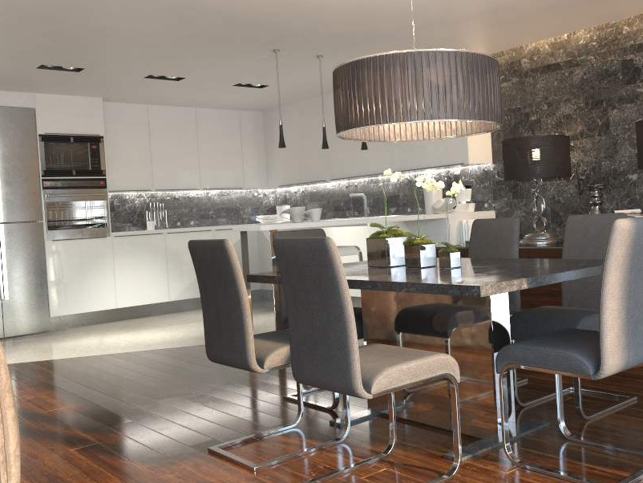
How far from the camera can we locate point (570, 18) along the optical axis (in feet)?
17.7

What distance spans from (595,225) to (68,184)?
6032 mm

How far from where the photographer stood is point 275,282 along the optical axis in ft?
11.4

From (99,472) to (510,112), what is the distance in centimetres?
499

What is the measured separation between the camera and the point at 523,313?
11.4ft

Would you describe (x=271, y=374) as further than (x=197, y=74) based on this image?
No

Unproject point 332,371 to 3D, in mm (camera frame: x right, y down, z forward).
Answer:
(40, 454, 2496)

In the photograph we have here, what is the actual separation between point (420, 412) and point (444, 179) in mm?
4380

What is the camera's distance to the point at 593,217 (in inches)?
143

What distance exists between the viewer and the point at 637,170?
5622 mm

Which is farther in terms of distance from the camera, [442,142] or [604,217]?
[442,142]

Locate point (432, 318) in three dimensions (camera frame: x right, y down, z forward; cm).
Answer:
(52, 36, 327)

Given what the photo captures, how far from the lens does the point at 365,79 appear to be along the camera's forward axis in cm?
305

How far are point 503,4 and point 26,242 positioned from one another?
213 inches

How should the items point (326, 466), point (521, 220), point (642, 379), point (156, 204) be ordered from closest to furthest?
point (326, 466), point (642, 379), point (521, 220), point (156, 204)

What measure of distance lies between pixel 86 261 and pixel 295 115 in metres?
3.02

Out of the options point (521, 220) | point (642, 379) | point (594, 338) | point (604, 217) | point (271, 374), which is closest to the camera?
point (594, 338)

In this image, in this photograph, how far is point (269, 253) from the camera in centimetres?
906

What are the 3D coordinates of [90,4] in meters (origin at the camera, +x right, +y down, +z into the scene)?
(-1.48, -1.54, 4.78)

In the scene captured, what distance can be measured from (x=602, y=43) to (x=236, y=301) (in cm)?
439

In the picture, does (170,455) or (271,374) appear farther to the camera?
(271,374)

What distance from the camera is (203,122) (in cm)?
913

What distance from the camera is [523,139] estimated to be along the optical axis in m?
5.83
